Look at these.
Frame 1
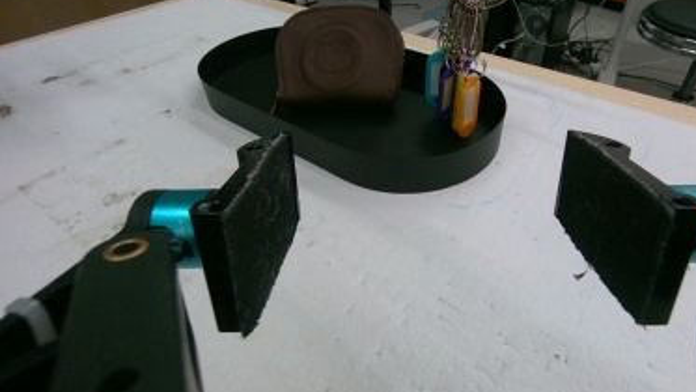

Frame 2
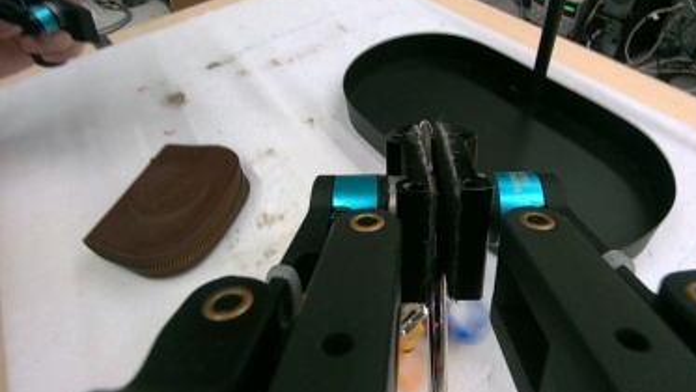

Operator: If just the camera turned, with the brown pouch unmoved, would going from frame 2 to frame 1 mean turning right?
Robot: no
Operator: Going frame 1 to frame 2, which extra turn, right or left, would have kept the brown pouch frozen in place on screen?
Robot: left
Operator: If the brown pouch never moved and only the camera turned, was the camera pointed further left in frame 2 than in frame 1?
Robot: no
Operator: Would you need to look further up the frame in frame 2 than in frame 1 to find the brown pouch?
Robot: no
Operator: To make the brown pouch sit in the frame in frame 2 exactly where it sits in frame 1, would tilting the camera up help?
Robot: no
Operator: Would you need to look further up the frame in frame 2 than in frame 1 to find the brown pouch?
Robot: no
